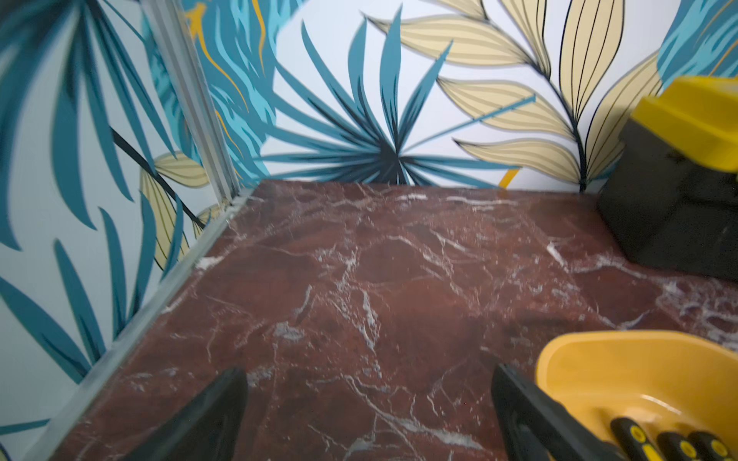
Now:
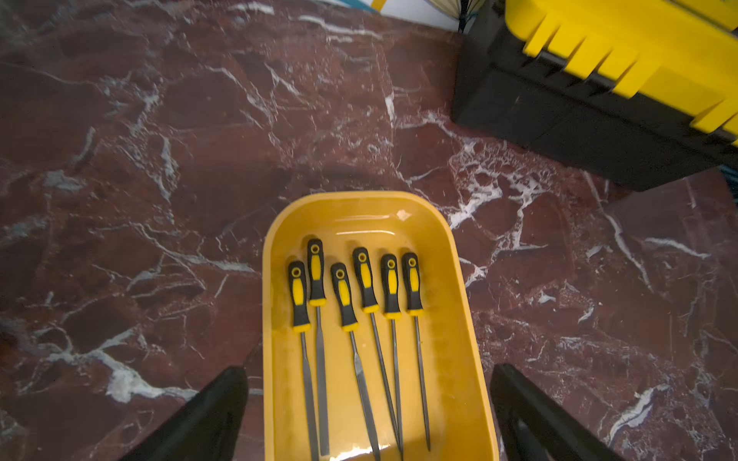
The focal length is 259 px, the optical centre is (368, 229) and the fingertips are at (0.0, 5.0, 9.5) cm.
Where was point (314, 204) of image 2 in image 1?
[568, 347]
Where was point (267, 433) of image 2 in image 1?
out of view
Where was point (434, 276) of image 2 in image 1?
out of view
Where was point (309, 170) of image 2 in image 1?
[501, 317]
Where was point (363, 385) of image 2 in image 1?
out of view
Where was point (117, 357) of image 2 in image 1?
out of view
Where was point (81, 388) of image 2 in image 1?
out of view
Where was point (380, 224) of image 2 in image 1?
[634, 383]
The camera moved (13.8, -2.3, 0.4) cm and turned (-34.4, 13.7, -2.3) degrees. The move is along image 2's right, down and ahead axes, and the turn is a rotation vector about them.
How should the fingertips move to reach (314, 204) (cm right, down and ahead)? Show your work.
In image 1: (568, 347)
Lens distortion: small
With the camera's turn undone = (568, 347) rotated by (34.4, -13.7, 2.3) degrees = (471, 184)
Disparity in x = 471 - 314 = 157 px
Pixels from centre = 471 - 368 = 103 px
Depth = (focal length * move right - pixels from centre * move ahead) / disparity = (259 * 13.8 - 103 * 0.4) / 157 = (3574.2 - 41.2) / 157 = 3533 / 157 = 22.5 cm
Right of the camera = (x - centre x) * depth / focal length = (314 - 368) * 22.5 / 259 = -4.7 cm
Down from the camera = (y - centre y) * depth / focal length = (204 - 229) * 22.5 / 259 = -2.2 cm
Offset = (right, down, depth) - fingertips = (-4.7, -2.2, 22.5) - (0.0, 5.0, 9.5) = (-4.7, -7.2, 13.0) cm
Between the fingers? no
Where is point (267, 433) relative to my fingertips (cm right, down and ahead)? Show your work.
In image 1: out of view, so can't triangulate
Estimated depth ~ 16.5 cm
Right of the camera ~ -6.5 cm
Down from the camera ~ 12.2 cm
Offset = (right, down, depth) - fingertips = (-6.5, 12.2, 16.5) - (0.0, 5.0, 9.5) = (-6.5, 7.2, 7.0) cm
Between the fingers? no
